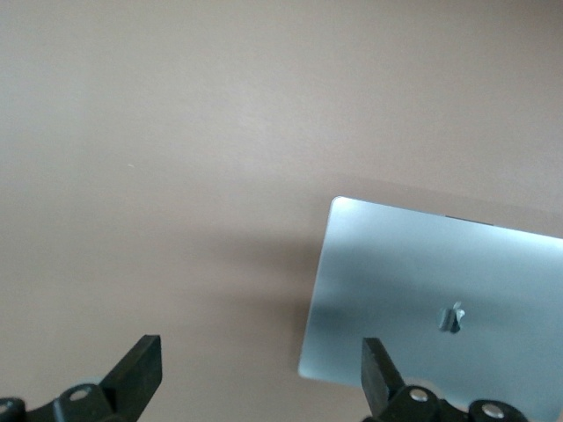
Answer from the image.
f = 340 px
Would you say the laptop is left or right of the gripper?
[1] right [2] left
[1] right
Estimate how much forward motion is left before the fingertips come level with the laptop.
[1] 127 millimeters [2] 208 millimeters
[2] 208 millimeters
